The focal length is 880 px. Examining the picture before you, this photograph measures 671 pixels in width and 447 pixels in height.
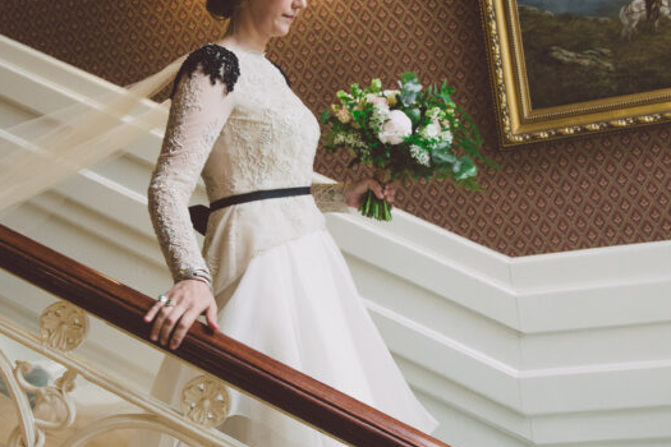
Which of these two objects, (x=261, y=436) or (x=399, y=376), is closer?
(x=261, y=436)

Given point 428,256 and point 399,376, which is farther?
point 428,256

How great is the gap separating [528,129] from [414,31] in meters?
0.57

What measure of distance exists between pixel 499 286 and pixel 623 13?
1.08 meters

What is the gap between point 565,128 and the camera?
10.7 feet

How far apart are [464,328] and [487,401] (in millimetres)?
279

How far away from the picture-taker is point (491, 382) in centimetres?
329

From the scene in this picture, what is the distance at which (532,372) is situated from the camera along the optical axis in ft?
10.8

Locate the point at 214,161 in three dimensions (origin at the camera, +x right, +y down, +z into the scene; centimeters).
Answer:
(-30, -15, 213)

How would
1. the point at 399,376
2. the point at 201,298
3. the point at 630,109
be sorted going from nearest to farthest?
the point at 201,298 < the point at 399,376 < the point at 630,109

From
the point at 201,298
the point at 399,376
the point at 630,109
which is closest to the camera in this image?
the point at 201,298

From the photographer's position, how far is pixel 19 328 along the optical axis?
5.80 feet

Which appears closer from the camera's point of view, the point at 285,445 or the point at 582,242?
the point at 285,445

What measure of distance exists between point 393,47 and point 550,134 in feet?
2.21

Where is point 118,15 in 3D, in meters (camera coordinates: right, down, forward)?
(-0.91, -0.87, 3.61)

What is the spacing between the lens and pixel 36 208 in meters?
3.43

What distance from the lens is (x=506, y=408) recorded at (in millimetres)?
3311

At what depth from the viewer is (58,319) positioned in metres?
1.70

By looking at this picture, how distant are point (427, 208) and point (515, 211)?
328 mm

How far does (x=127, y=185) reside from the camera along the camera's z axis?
3.49m

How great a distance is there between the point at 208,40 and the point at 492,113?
116 centimetres

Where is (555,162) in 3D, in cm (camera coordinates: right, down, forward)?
(81, -23, 332)

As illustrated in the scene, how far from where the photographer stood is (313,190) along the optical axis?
2566 millimetres
